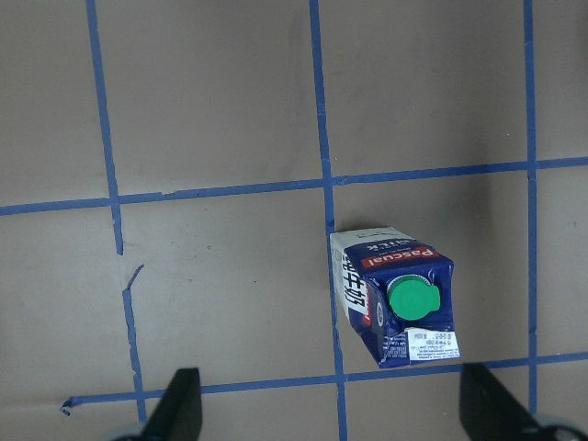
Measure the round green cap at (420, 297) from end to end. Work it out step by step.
Physical span ≈ 3.6 cm
Endpoints: (389, 297), (439, 297)
Span in the image = 439 − 389 = 50 px
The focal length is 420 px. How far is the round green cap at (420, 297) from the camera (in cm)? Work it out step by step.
Distance from the camera = focal length × physical span / span in the image = 420 × 3.6 / 50 = 30.2 cm
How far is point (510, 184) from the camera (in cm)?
49.8
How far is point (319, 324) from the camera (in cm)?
51.5
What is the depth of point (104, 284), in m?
0.504
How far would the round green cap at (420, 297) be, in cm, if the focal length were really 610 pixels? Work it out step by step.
Distance from the camera = focal length × physical span / span in the image = 610 × 3.6 / 50 = 43.9 cm
